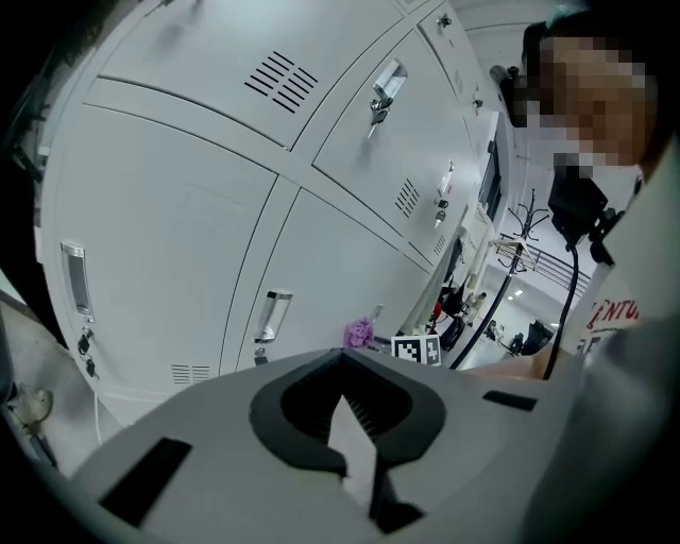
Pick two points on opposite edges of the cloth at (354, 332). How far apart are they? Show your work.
Real size: about 7.2 cm
Endpoints: (344, 332), (373, 332)
Size in the image = 373 - 344 = 29 px
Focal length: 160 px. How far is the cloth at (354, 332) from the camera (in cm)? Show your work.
Depth = focal length * real size / size in the image = 160 * 7.2 / 29 = 39.7 cm
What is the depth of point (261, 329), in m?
0.240
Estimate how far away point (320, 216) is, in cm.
21.6
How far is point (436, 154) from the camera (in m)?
0.299
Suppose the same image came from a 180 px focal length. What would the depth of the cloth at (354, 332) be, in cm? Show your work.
Depth = focal length * real size / size in the image = 180 * 7.2 / 29 = 44.7 cm
